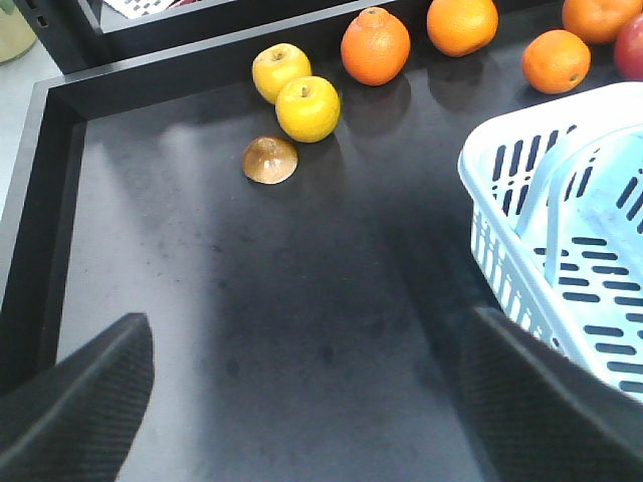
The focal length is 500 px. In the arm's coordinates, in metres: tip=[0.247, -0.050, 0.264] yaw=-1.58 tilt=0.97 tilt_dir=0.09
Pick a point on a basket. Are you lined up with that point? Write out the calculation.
Basket: pixel (553, 170)
Where the gripper would land, going straight down: below the picture
Offset right in the picture ~ 0.130 m
Offset up in the picture ~ 0.147 m
Picture right, in the arm's axes = (cos(yaw), sin(yaw)) = (cos(-1.58), sin(-1.58)) = (-0.009, -1.000)
Picture up, in the arm's axes = (-sin(yaw), cos(yaw)) = (1.000, -0.009)
Move = offset right * picture right + offset up * picture up = 0.130 * (-0.009, -1.000) + 0.147 * (1.000, -0.009) = (0.146, -0.131) m
Goal = tip + move = (0.247, -0.050) + (0.146, -0.131) = (0.393, -0.181) m
Distance to move = sqrt(0.146**2 + (-0.131)**2) = 0.196 m
Lined up (within 0.02 m)? 0.196 >= 0.02, so no
